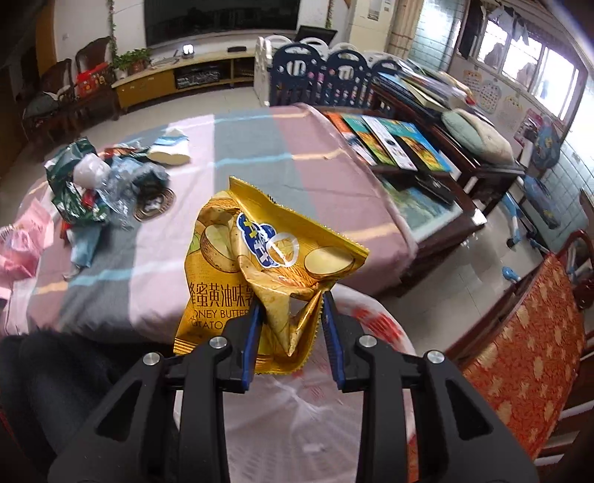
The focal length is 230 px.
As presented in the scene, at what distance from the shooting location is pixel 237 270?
11.5 cm

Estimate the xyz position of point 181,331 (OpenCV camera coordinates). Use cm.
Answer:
(-6.4, 5.1, 11.1)

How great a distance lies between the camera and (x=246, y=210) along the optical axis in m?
0.14

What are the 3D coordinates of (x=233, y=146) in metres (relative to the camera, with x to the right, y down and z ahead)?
(-0.128, -0.197, 0.439)

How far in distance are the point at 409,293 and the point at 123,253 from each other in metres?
0.89

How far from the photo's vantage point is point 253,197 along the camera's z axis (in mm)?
145

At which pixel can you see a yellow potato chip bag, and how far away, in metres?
[259, 253], 0.120 metres

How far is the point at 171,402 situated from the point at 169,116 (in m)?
2.09

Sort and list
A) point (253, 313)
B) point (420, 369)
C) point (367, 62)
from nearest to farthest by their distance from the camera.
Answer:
1. point (420, 369)
2. point (253, 313)
3. point (367, 62)

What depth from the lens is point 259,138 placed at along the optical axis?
0.47 m

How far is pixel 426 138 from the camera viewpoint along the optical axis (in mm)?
552

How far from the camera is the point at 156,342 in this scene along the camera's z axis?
0.26 m

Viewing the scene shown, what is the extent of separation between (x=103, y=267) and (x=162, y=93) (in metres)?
2.23

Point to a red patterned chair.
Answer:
(520,349)

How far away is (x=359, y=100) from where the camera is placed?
152.9cm

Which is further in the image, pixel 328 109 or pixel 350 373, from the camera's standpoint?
pixel 328 109

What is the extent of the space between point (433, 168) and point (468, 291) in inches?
28.69

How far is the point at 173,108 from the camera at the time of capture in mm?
1601

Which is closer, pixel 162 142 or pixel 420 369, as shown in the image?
pixel 420 369
